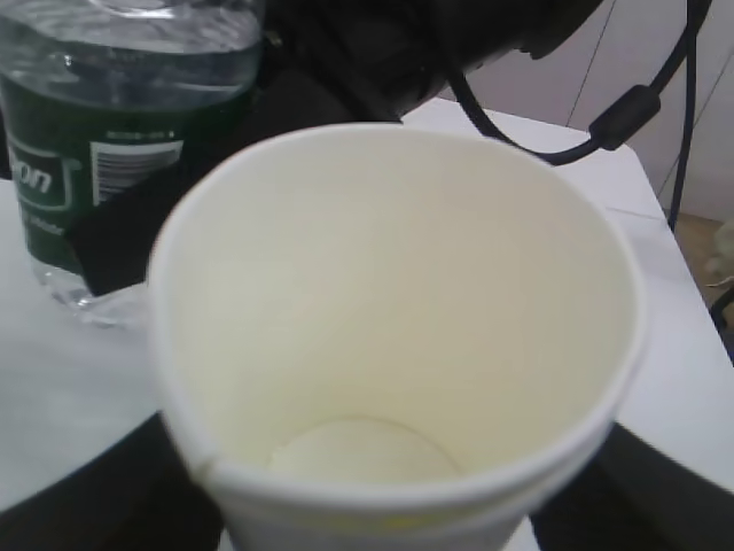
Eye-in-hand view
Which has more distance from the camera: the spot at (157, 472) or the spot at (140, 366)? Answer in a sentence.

Of the spot at (140, 366) and the spot at (157, 472), the one with the larger depth is the spot at (140, 366).

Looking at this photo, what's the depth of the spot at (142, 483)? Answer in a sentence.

The spot at (142, 483) has a depth from the camera of 7.5cm.

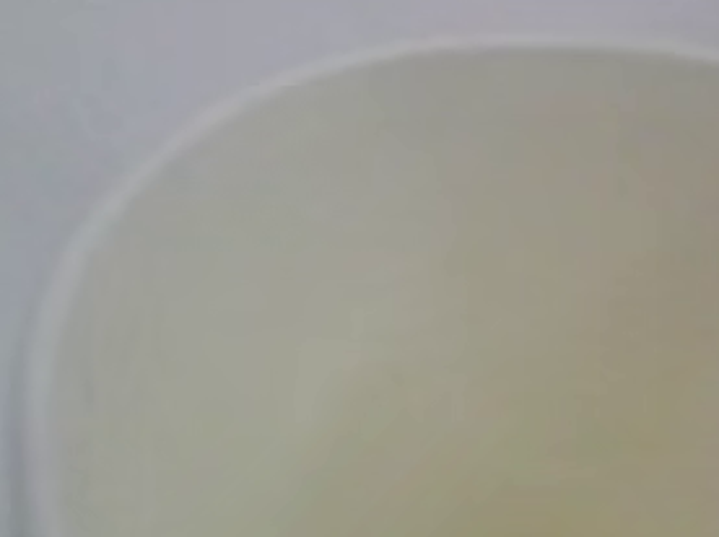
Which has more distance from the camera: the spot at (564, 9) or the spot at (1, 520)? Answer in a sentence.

Of the spot at (1, 520) and the spot at (564, 9), the one with the larger depth is the spot at (564, 9).

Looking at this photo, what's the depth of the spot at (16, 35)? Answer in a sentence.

The spot at (16, 35) has a depth from the camera of 36.1cm.

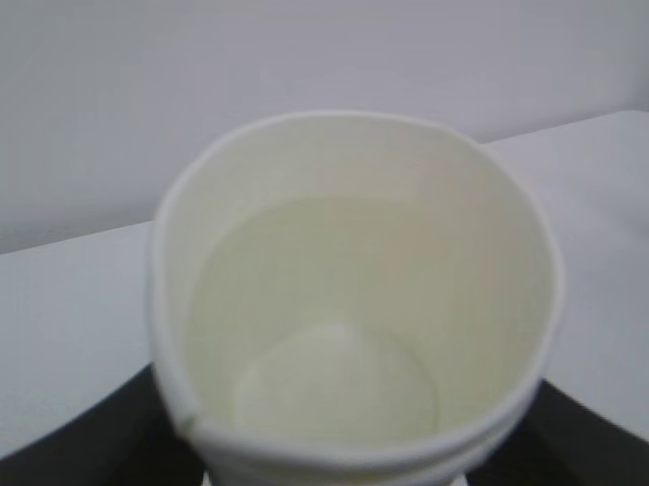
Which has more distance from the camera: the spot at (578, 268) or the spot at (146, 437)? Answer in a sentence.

Of the spot at (146, 437) and the spot at (578, 268), the one with the larger depth is the spot at (578, 268).

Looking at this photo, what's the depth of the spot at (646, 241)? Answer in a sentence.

The spot at (646, 241) has a depth from the camera of 34.9cm.

